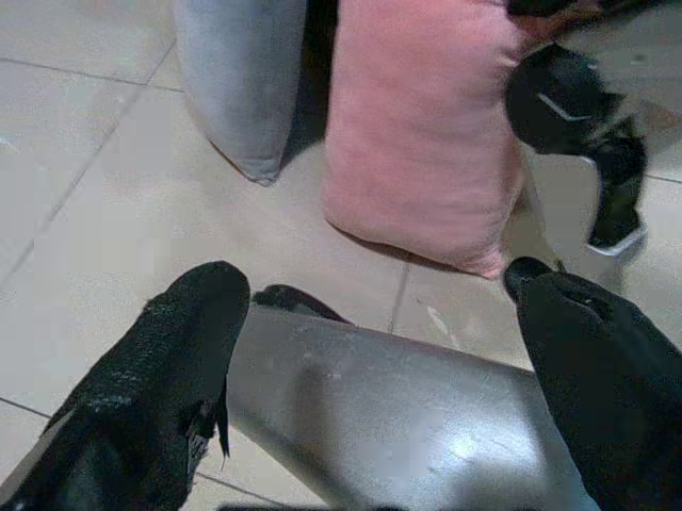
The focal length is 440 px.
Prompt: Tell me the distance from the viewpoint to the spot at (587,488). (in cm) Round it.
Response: 7

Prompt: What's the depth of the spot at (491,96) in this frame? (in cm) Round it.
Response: 38

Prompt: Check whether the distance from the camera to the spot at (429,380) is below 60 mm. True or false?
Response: False

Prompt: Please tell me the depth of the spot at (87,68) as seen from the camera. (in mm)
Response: 807

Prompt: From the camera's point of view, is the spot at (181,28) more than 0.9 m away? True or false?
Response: False

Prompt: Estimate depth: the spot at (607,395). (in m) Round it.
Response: 0.07

